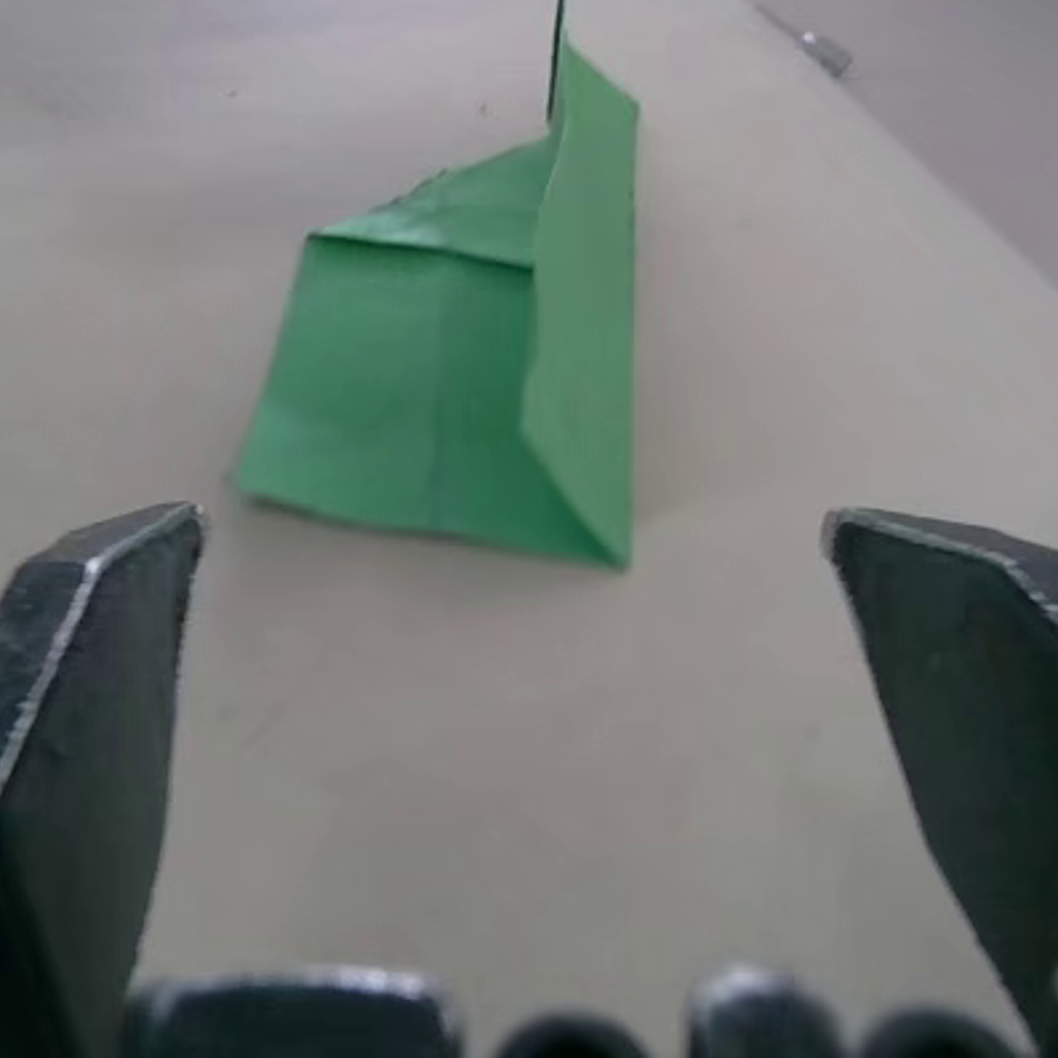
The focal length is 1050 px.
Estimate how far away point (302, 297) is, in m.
0.215
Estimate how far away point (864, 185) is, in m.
0.275
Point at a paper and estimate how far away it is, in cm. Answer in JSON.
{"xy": [449, 371], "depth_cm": 20.4}
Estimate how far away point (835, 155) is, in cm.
28.3
